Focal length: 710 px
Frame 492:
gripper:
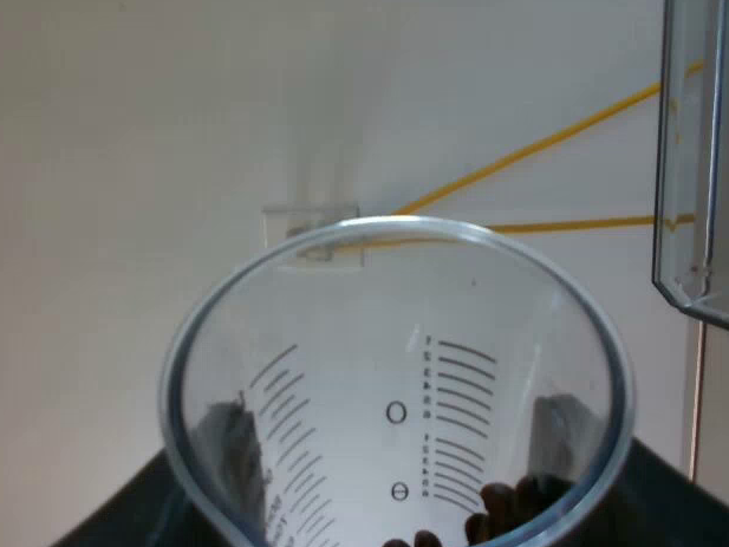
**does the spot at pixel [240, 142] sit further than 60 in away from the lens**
no

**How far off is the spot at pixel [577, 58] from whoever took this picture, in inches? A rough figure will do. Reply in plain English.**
It's about 33 in away.

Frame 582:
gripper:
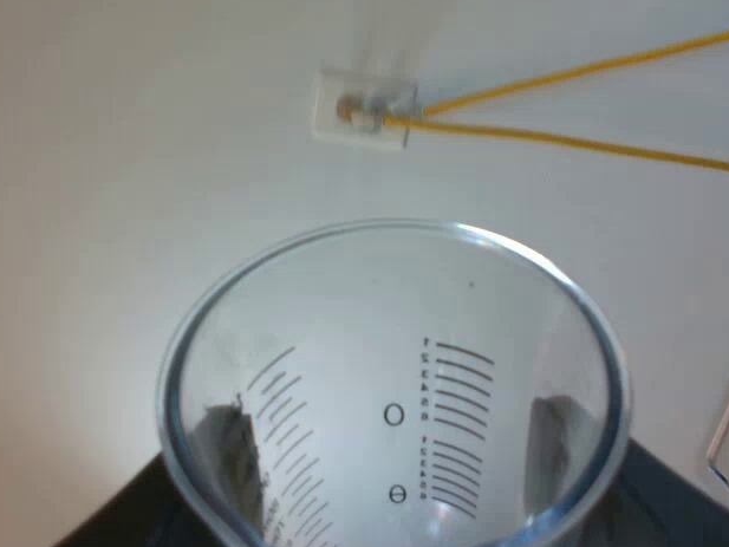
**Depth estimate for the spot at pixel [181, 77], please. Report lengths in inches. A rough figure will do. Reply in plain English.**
Roughly 32 in.

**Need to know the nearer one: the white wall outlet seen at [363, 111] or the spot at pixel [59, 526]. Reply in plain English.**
It looks like the white wall outlet seen at [363, 111] is nearer.

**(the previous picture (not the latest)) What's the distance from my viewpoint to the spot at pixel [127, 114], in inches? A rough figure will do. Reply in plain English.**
About 33 in from the camera.

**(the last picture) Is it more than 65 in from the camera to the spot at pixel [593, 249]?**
no

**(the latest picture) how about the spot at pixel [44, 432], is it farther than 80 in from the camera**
no

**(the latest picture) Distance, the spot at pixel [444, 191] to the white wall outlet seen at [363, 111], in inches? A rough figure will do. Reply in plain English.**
6 in or so.

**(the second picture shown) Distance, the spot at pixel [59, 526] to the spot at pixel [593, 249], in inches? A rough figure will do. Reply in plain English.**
Roughly 32 in in a straight line.

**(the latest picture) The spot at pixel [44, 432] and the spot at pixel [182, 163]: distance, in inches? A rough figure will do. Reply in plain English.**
About 16 in.

